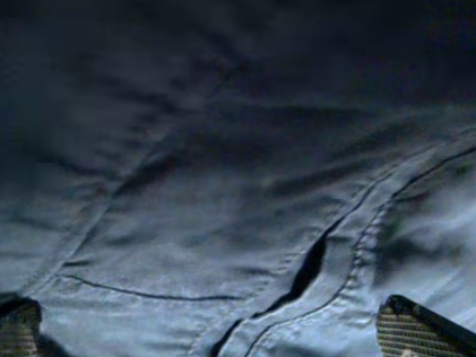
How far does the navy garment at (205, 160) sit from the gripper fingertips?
~40 millimetres

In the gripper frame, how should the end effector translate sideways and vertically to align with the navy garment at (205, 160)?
1 millimetre right, then 38 millimetres up

